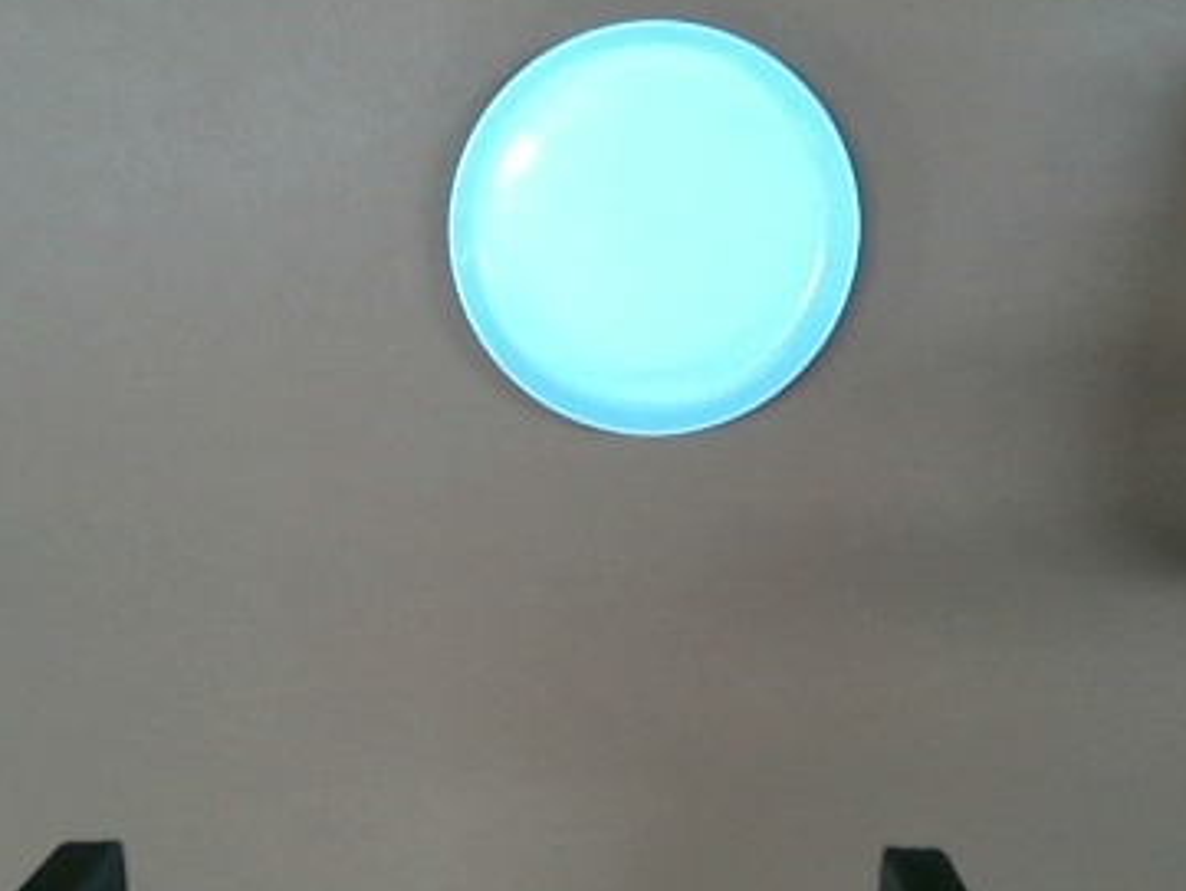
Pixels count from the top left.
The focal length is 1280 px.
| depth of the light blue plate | 23.2 in |
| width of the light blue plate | 7.3 in |
